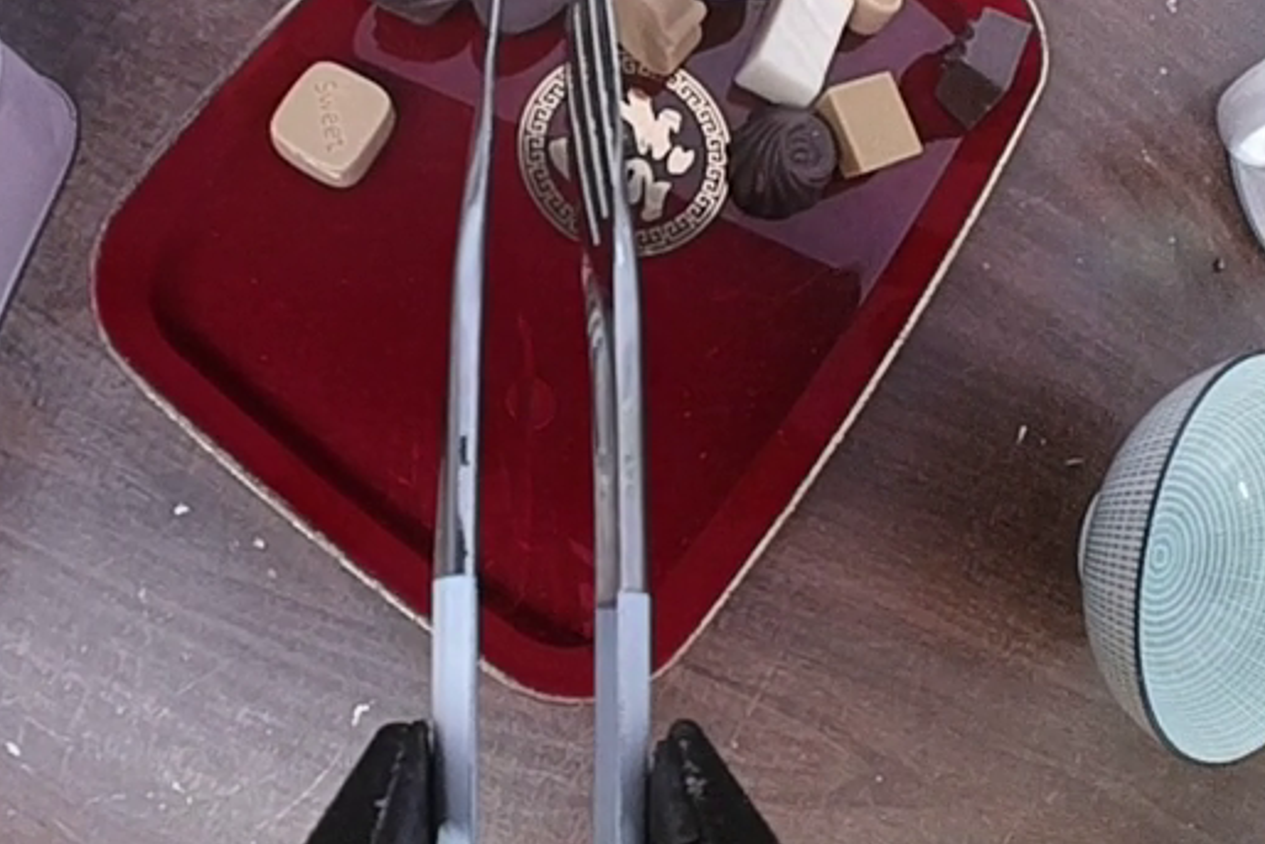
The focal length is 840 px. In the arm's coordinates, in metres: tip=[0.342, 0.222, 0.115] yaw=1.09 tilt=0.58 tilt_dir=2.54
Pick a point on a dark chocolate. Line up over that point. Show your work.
Dark chocolate: at (786, 146)
Spot straight below the gripper: (505, 607)
Error right in the image: about 0.068 m
Error up in the image: about 0.109 m
Image right, in the arm's axes = (cos(yaw), sin(yaw)) = (cos(1.09), sin(1.09)) = (0.462, 0.887)
Image up, in the arm's axes = (-sin(yaw), cos(yaw)) = (-0.887, 0.462)
Move = error right * image right + error up * image up = 0.068 * (0.462, 0.887) + 0.109 * (-0.887, 0.462) = (-0.065, 0.111) m
New position = tip + move = (0.342, 0.222) + (-0.065, 0.111) = (0.277, 0.333) m
Distance to move = sqrt((-0.065)^2 + 0.111^2) = 0.129 m
Lined up before the move (within 0.02 m)? 0.129 >= 0.02, so no
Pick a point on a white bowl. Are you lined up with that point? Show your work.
White bowl: at (1189, 552)
Spot straight below the gripper: (505, 607)
Error right in the image: about 0.213 m
Error up in the image: about -0.008 m (as if seen from straight overhead; perspective puts the point's pixel above the landing spot)
Image right, in the arm's axes = (cos(yaw), sin(yaw)) = (cos(1.09), sin(1.09)) = (0.462, 0.887)
Image up, in the arm's axes = (-sin(yaw), cos(yaw)) = (-0.887, 0.462)
Move = error right * image right + error up * image up = 0.213 * (0.462, 0.887) + (-0.008) * (-0.887, 0.462) = (0.106, 0.185) m
New position = tip + move = (0.342, 0.222) + (0.106, 0.185) = (0.448, 0.407) m
Distance to move = sqrt(0.106^2 + 0.185^2) = 0.213 m
Lined up (within 0.02 m)? 0.213 >= 0.02, so no
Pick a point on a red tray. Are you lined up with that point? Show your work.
Red tray: at (276, 303)
Spot straight below the gripper: (505, 607)
Error right in the image: about -0.055 m
Error up in the image: about 0.074 m
Image right, in the arm's axes = (cos(yaw), sin(yaw)) = (cos(1.09), sin(1.09)) = (0.462, 0.887)
Image up, in the arm's axes = (-sin(yaw), cos(yaw)) = (-0.887, 0.462)
Move = error right * image right + error up * image up = -0.055 * (0.462, 0.887) + 0.074 * (-0.887, 0.462) = (-0.091, -0.015) m
New position = tip + move = (0.342, 0.222) + (-0.091, -0.015) = (0.251, 0.207) m
Distance to move = sqrt((-0.091)^2 + (-0.015)^2) = 0.092 m
Lined up (within 0.02 m)? 0.092 >= 0.02, so no
